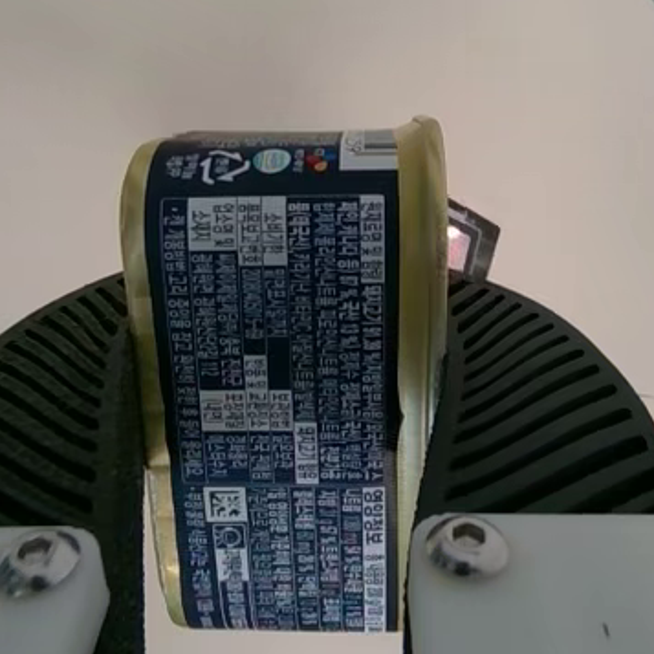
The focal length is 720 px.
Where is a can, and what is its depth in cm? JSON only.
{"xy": [284, 255], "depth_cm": 10.8}
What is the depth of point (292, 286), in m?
0.109
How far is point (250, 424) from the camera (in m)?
0.114
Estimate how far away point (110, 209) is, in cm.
27.2
